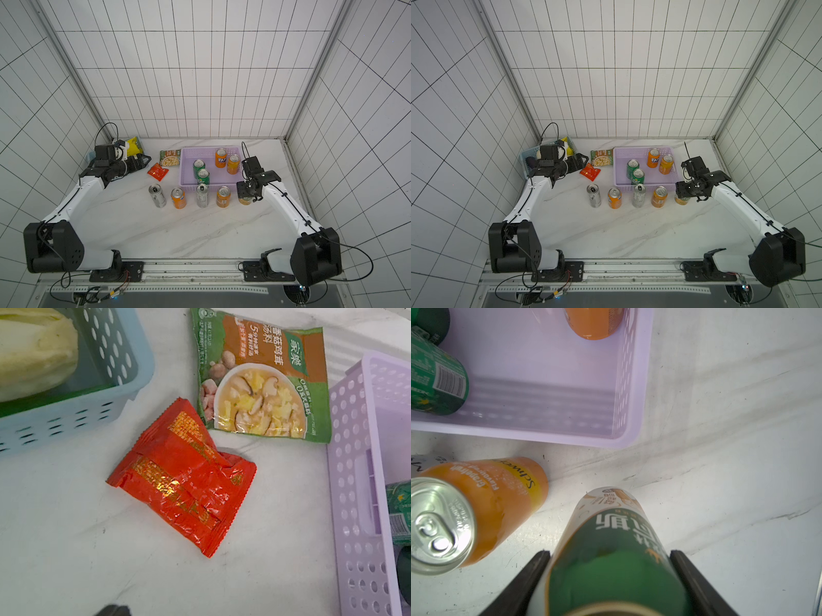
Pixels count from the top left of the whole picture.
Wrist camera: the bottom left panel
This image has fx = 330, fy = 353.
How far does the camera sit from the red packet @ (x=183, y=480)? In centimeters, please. I'd estimate 26.7 cm.
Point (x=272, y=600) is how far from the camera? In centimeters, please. I'd say 29.8 cm.
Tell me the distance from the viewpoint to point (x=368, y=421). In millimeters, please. Maybe 274 mm.
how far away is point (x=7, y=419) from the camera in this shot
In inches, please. Close to 7.5 in.
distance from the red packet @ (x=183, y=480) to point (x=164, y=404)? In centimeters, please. Estimated: 7.0 cm.
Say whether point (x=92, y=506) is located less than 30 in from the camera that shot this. yes
